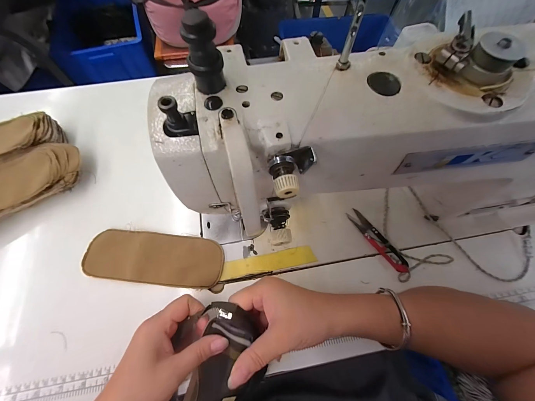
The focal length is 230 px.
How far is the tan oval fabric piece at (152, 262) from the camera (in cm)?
31.8
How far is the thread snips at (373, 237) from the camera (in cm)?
32.8
